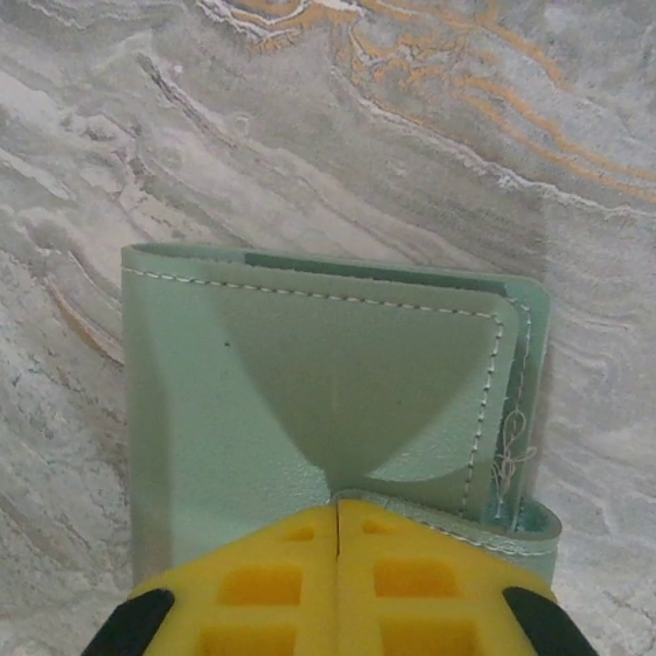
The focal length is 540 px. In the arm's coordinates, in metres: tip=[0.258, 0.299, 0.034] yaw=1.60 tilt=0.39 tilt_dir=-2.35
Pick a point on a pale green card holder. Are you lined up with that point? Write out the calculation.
Pale green card holder: pixel (294, 381)
Where the gripper would land: (362, 481)
Error right in the picture ≈ -0.008 m
Error up in the picture ≈ 0.025 m
Picture right, in the arm's axes = (cos(yaw), sin(yaw)) = (cos(1.60), sin(1.60)) = (-0.029, 1.000)
Picture up, in the arm's axes = (-sin(yaw), cos(yaw)) = (-1.000, -0.029)
Move = error right · picture right + error up · picture up = -0.008 · (-0.029, 1.000) + 0.025 · (-1.000, -0.029) = (-0.025, -0.009) m
New position = tip + move = (0.258, 0.299) + (-0.025, -0.009) = (0.233, 0.290) m
Distance to move = √((-0.025)² + (-0.009)²) = 0.027 m
Lined up (within 0.02 m)? 0.027 ≥ 0.02, so no
